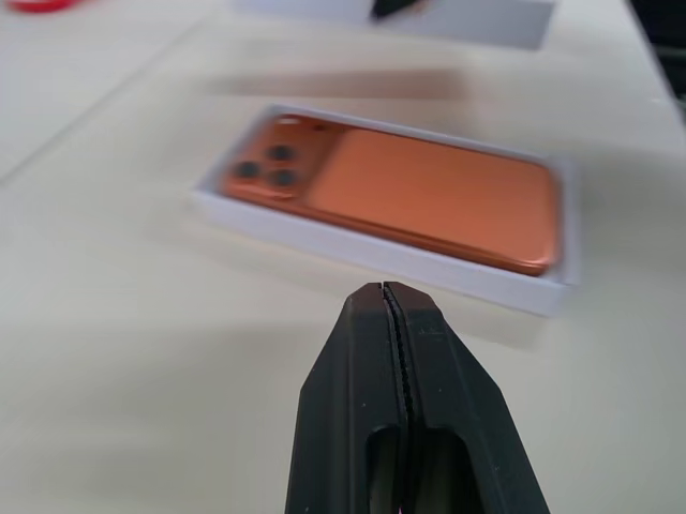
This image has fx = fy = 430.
> What's the distance from my viewpoint to the spot at pixel (391, 306)?
approximately 80 mm
> Next, the distance between the spot at pixel (288, 220) and the spot at pixel (391, 306).
approximately 114 mm
> Is the spot at pixel (338, 269) nearer the camera than the spot at pixel (452, 394), or is it the reverse?
the spot at pixel (452, 394)
> Which is closer to where the photo was taken from, the spot at pixel (442, 330) or the spot at pixel (203, 208)?
the spot at pixel (442, 330)
> Could you estimate how far the spot at pixel (288, 220) is from the camera?
approximately 186 mm
> Work out how far the spot at pixel (289, 216) is from the camera's viewpoint.
approximately 187 mm
> How far off is the spot at pixel (289, 216) from the spot at pixel (338, 269)?
approximately 32 mm
> What's the 3D distance the spot at pixel (452, 394) to the spot at pixel (442, 330)?
approximately 14 mm
